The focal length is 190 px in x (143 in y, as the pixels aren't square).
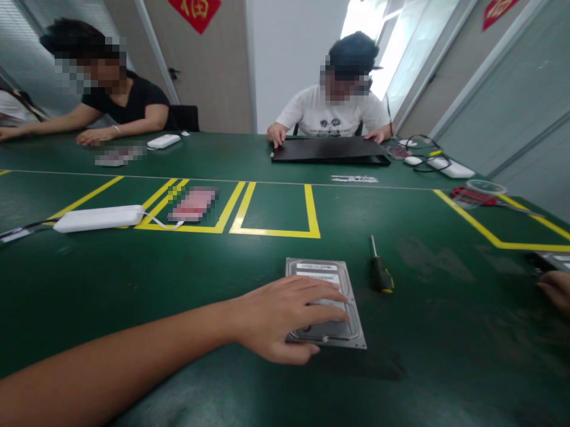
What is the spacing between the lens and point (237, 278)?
0.314 meters

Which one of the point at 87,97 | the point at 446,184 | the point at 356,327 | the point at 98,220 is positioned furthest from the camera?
the point at 87,97

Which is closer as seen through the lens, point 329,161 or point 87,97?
point 329,161

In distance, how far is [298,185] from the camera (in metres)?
0.584

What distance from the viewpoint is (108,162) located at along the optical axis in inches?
25.36

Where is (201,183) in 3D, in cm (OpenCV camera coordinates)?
(-26.2, -12.7, 56.8)

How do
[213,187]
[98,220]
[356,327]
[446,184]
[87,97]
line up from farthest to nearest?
[87,97], [446,184], [213,187], [98,220], [356,327]

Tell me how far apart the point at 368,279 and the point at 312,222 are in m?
0.187

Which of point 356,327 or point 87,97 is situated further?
point 87,97

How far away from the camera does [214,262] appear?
1.096 ft

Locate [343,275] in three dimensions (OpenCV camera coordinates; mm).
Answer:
(92, 132, 300)

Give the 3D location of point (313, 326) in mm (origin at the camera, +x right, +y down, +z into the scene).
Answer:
(36, 192, 236)

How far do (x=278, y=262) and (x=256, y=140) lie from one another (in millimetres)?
899

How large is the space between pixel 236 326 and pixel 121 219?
38.8 centimetres

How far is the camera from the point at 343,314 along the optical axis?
0.755ft

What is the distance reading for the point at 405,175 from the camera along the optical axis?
67.0 centimetres

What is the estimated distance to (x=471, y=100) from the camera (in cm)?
229.2

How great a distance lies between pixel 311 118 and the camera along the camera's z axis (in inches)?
40.36

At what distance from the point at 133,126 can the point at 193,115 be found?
58.1 centimetres

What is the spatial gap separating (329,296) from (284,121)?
1.130m

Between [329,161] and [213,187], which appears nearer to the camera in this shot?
[213,187]

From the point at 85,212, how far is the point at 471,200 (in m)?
0.957

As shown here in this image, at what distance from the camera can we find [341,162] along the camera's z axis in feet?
2.430
